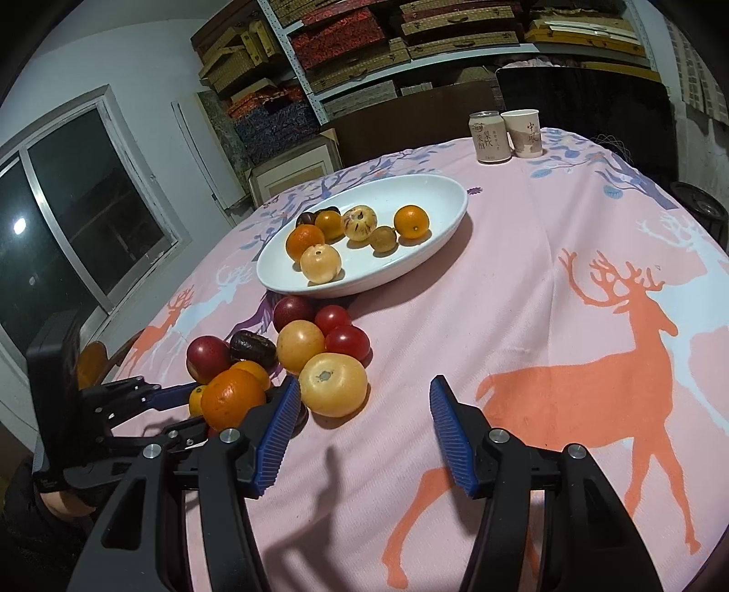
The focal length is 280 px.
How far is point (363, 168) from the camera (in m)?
0.611
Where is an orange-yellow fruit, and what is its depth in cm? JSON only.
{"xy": [411, 218], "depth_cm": 26.1}
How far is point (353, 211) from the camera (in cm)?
30.0
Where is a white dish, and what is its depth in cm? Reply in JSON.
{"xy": [436, 194], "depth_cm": 32.7}
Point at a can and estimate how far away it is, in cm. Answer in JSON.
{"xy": [487, 126], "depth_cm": 35.7}
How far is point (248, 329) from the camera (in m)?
0.294
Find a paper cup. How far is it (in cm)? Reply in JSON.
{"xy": [522, 122], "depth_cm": 33.2}
